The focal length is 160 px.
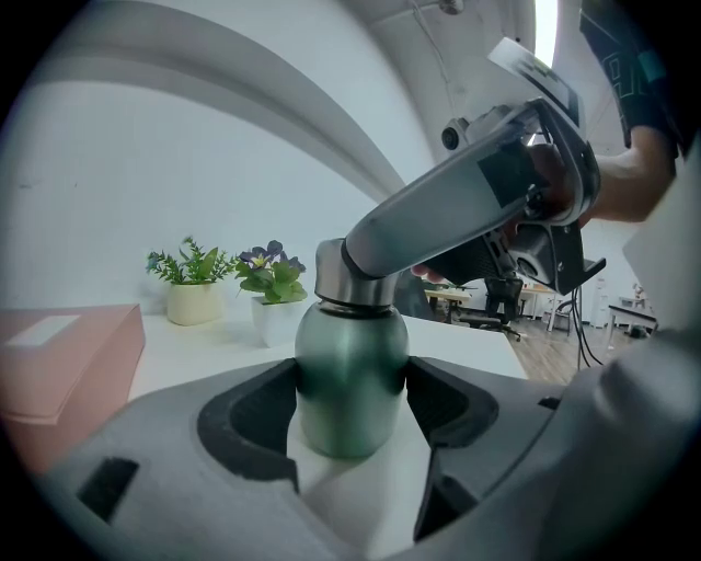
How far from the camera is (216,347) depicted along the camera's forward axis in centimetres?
19.0

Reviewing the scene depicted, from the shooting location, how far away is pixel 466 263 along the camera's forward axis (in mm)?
120

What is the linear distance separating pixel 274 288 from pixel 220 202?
36.7 cm

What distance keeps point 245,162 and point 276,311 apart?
46.8 centimetres

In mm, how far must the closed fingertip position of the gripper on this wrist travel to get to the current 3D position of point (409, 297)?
893

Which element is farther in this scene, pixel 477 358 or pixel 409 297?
pixel 409 297

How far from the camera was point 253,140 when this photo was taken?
0.376 m

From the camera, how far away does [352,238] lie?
0.221 feet

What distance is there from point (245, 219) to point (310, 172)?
0.327 metres

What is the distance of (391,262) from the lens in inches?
2.44

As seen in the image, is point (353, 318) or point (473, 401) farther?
point (353, 318)

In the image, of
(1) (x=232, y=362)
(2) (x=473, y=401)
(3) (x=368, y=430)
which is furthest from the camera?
(1) (x=232, y=362)

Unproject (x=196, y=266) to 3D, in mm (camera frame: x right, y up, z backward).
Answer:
(-319, 26, -269)

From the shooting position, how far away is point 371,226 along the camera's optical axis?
0.191 feet

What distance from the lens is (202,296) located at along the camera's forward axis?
10.22 inches

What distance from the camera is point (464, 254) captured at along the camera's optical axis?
118 millimetres

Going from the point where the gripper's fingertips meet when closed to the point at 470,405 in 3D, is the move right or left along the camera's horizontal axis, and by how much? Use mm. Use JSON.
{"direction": "right", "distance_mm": 30}

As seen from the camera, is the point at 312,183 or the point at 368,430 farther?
the point at 312,183

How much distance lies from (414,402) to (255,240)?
52.2 cm

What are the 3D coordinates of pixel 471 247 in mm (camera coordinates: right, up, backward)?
(96, 26, -114)

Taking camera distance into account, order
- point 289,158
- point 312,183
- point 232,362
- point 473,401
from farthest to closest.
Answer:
1. point 312,183
2. point 289,158
3. point 232,362
4. point 473,401

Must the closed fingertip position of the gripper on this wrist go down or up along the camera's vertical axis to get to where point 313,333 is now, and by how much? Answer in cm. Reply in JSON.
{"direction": "up", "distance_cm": 2.8}

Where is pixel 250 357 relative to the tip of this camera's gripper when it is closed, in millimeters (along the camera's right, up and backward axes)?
(-139, -49, -75)

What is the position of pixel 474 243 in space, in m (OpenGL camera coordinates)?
(0.099, 0.028, -0.112)

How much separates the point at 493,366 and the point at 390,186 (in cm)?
116.6

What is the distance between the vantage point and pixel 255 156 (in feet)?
1.296

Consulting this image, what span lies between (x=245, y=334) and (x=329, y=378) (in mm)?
252
